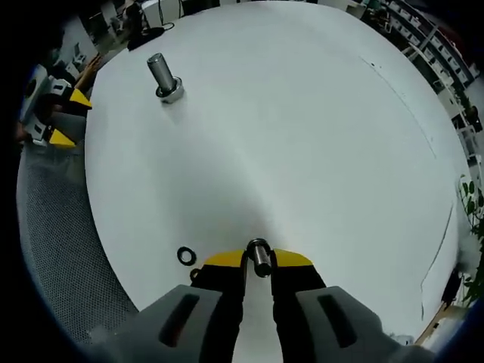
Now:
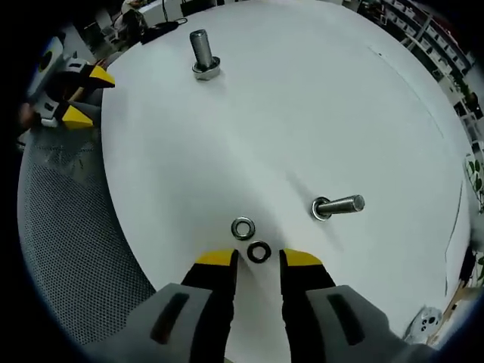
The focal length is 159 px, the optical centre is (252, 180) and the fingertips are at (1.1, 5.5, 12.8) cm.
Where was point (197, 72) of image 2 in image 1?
[159, 97]
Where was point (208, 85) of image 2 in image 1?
[171, 108]
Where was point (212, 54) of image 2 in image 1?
[173, 76]
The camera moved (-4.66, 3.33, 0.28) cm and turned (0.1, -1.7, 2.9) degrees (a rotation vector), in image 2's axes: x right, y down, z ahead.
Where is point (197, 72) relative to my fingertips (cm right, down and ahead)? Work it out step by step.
Match in image 1: (159, 97)
Lens distortion: too large to triangulate
Estimated depth ≈ 15.3 cm
Right of the camera ≈ -6.7 cm
Down from the camera ≈ -13.0 cm
From the fingertips = (right, down, depth) - fingertips = (-6.7, -13.0, 15.3) - (1.1, 5.5, 12.8) = (-7.8, -18.5, 2.5) cm
Between the fingers? no
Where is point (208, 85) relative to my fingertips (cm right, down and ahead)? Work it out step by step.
Match in image 1: (171, 108)
Lens distortion: too large to triangulate
Estimated depth ≈ 16.6 cm
Right of the camera ≈ -5.4 cm
Down from the camera ≈ -11.6 cm
From the fingertips = (right, down, depth) - fingertips = (-5.4, -11.6, 16.6) - (1.1, 5.5, 12.8) = (-6.5, -17.1, 3.8) cm
Between the fingers? no
